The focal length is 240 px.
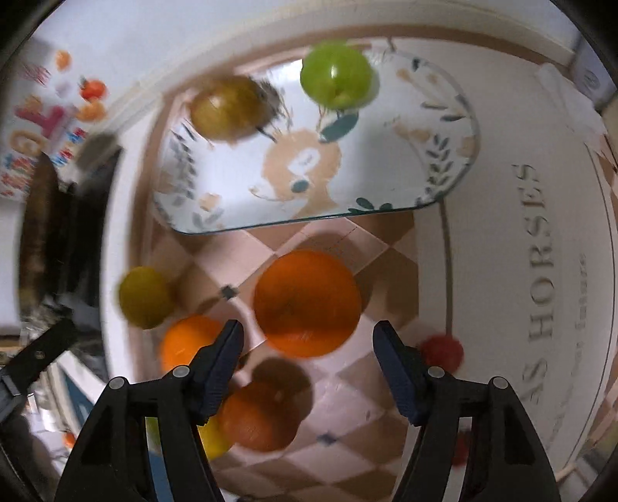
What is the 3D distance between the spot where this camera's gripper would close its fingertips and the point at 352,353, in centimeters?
4.7

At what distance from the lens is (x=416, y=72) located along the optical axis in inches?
5.25

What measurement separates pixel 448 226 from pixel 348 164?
8.2cm

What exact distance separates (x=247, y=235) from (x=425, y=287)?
138 mm

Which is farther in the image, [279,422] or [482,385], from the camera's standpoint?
[279,422]

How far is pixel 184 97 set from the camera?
0.789 ft

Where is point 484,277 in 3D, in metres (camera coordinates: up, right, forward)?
(-0.011, 0.122, 0.132)

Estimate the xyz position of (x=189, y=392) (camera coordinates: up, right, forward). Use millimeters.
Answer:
(-44, -40, 64)

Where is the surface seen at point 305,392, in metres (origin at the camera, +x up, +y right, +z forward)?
(-0.098, -0.002, 0.160)

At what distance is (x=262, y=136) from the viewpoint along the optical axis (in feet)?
0.600

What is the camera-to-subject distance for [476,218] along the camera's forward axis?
13.7 cm

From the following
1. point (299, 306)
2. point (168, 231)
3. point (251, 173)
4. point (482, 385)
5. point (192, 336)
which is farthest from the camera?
point (168, 231)

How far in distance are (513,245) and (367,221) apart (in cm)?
11.5

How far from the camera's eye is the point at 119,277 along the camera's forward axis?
0.239 m

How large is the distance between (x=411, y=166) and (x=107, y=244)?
386mm

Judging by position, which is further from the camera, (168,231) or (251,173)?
(168,231)

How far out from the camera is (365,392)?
0.148 metres

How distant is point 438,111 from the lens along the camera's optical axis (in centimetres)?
13.5

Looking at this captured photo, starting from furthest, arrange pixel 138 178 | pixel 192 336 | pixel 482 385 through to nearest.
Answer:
pixel 138 178
pixel 192 336
pixel 482 385

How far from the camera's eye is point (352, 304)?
0.121 m

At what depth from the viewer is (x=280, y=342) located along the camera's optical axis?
121 mm

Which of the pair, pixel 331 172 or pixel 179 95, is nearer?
pixel 331 172

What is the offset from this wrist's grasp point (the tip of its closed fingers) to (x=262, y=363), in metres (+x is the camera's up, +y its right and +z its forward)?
(-0.042, -0.036, 0.043)

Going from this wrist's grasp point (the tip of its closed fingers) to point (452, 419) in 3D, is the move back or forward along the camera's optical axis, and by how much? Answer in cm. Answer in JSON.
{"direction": "back", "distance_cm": 8.2}

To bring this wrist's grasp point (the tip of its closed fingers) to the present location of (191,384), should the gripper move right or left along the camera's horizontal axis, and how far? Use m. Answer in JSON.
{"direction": "left", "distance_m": 0.041}

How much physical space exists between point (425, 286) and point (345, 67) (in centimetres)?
15.8

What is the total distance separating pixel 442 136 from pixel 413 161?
0.105 ft
